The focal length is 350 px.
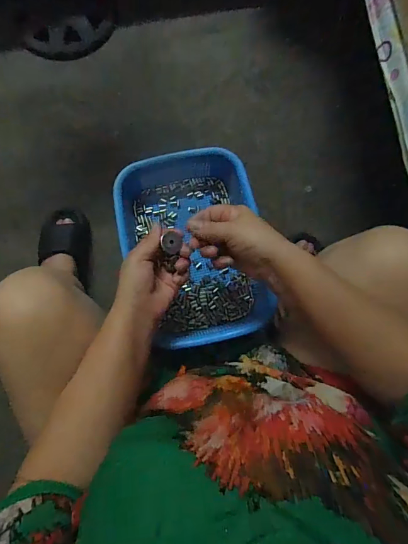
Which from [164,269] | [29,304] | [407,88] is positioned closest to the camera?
[29,304]

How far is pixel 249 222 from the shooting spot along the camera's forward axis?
0.424m

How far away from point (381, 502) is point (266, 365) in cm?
29.4

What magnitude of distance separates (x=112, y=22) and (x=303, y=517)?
108.8 cm

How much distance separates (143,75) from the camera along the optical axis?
0.899 metres

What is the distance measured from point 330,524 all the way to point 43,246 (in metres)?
0.763

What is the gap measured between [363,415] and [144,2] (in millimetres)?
1035

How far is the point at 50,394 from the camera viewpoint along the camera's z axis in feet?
1.230

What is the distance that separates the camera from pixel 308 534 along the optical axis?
199 mm

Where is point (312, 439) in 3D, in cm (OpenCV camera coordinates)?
(7.6, 11.8, 26.5)

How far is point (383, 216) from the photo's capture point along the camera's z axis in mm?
811

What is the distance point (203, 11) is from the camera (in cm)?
88.6

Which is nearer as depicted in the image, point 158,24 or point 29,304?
point 29,304

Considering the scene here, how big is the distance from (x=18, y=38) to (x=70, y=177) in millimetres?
395

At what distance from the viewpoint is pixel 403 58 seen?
0.529 meters

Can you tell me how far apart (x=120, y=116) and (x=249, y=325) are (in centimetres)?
69.4

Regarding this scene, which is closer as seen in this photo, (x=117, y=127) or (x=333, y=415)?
(x=333, y=415)

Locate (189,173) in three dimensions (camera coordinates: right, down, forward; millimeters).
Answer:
(-29, -173, 597)

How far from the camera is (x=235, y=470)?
10.18 inches

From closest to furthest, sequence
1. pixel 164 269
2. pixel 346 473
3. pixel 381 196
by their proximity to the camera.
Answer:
pixel 346 473, pixel 164 269, pixel 381 196

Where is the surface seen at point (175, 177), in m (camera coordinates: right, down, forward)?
(-0.052, -0.166, 0.596)

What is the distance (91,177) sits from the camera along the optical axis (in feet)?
3.051

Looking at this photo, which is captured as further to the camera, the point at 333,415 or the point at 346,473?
the point at 333,415
